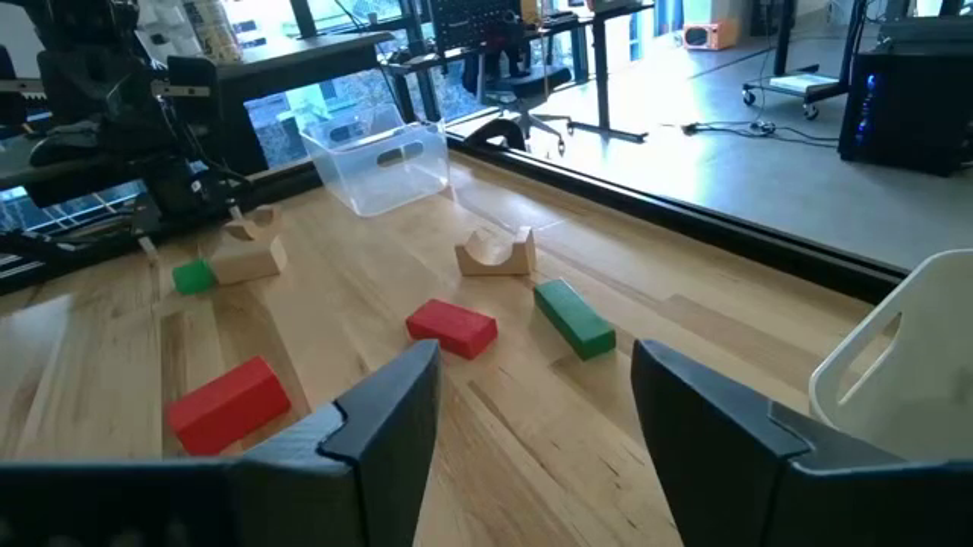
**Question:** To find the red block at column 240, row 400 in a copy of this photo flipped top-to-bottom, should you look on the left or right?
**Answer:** left

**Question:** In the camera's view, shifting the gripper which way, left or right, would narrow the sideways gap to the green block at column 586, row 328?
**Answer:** right

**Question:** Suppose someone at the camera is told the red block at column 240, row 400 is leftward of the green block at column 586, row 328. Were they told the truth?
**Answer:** yes

